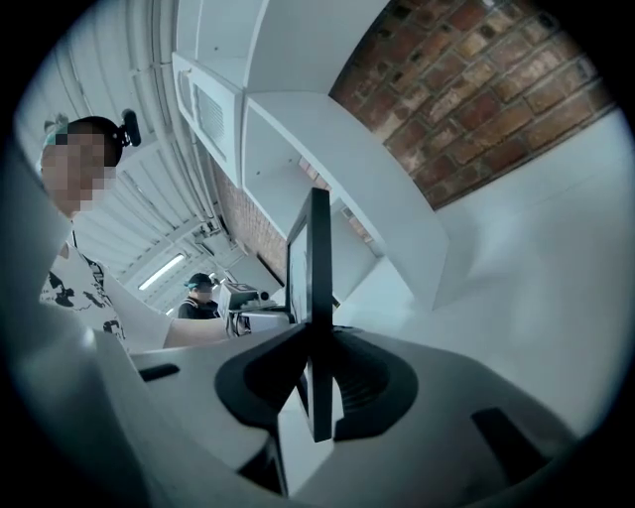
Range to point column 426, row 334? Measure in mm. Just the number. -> 184
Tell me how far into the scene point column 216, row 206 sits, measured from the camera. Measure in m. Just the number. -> 2.267
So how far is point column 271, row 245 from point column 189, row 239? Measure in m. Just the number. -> 2.661
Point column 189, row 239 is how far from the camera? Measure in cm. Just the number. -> 279.6
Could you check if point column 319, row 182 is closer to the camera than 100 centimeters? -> yes
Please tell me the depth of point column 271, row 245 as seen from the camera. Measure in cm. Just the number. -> 165.3
